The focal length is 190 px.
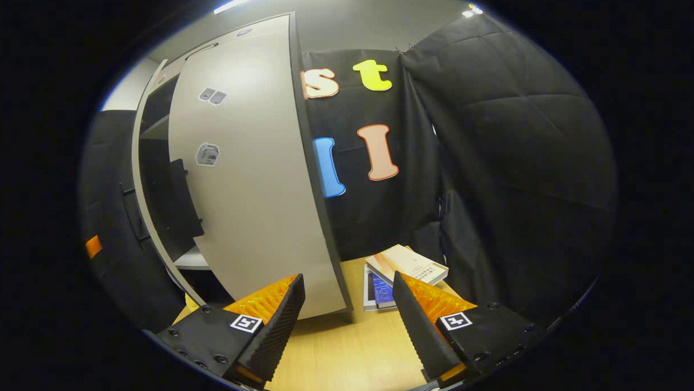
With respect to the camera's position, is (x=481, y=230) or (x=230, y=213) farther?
(x=481, y=230)

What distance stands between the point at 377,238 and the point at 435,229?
34.2 centimetres

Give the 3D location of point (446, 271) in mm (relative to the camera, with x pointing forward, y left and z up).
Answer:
(479, -327, -277)

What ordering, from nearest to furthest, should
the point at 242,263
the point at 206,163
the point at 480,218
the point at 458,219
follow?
the point at 206,163
the point at 242,263
the point at 480,218
the point at 458,219

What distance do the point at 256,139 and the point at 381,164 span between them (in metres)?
0.684

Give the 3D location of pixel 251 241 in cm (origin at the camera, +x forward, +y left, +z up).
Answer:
(27.7, 16.9, -9.1)

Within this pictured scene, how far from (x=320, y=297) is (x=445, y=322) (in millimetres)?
377

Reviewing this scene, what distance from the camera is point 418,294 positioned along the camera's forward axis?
0.099 m

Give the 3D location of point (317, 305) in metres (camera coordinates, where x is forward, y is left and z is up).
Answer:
(0.363, 0.072, -0.304)

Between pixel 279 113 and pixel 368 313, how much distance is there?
653 millimetres

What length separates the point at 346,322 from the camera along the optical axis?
43.9 centimetres

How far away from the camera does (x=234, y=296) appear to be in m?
0.268

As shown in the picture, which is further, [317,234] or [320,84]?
[320,84]

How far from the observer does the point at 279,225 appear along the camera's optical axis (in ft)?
0.971

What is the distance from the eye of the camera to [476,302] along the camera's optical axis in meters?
0.621

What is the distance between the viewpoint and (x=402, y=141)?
0.884 m

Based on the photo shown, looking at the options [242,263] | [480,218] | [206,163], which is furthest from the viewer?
[480,218]

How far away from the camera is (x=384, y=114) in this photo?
82.8 cm

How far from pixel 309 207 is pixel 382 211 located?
0.632 m

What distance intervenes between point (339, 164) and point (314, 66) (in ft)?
2.143

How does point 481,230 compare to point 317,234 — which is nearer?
point 317,234

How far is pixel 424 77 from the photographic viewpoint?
0.683 meters

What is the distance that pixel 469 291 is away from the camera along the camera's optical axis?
0.687m
